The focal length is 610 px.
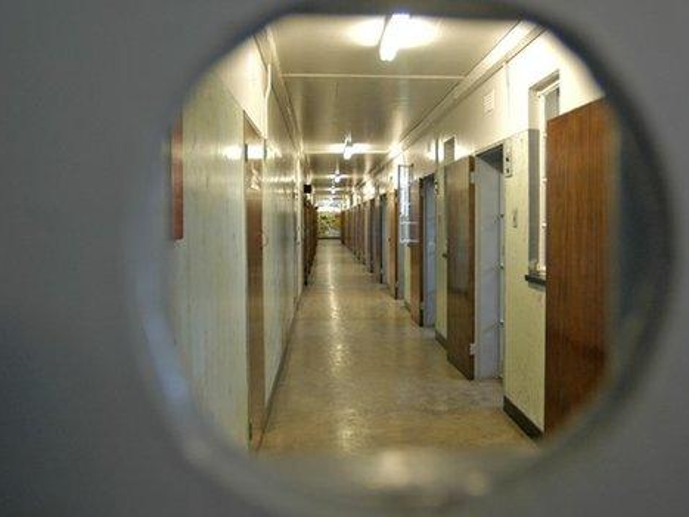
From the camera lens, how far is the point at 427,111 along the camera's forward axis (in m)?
6.80

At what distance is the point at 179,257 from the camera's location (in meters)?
1.79

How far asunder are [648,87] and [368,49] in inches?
139

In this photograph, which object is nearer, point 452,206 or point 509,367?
point 509,367

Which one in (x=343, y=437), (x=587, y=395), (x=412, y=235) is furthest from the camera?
(x=412, y=235)

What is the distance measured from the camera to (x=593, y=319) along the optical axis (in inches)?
102

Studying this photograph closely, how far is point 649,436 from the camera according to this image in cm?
96

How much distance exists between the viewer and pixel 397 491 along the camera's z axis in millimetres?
1097

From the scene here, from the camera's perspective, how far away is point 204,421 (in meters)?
1.05

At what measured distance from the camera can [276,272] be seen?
543 centimetres

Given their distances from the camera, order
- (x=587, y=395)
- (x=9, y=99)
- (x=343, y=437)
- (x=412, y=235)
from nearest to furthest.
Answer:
1. (x=9, y=99)
2. (x=587, y=395)
3. (x=343, y=437)
4. (x=412, y=235)

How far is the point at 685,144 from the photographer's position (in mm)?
948

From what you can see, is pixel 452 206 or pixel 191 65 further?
pixel 452 206

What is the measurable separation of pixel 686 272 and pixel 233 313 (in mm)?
2246

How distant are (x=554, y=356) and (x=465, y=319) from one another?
219 centimetres

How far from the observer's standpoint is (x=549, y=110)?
148 inches

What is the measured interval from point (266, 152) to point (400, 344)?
2.90 meters

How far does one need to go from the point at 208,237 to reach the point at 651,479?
1726 mm

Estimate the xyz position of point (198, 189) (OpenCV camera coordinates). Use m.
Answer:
(-0.49, -0.23, 2.08)

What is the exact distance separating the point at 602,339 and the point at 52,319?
2194 millimetres

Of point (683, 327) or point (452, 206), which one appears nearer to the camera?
point (683, 327)

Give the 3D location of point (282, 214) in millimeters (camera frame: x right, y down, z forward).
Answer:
(-640, -451, 6340)

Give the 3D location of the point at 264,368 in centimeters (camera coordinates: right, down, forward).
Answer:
(-53, 73, 405)
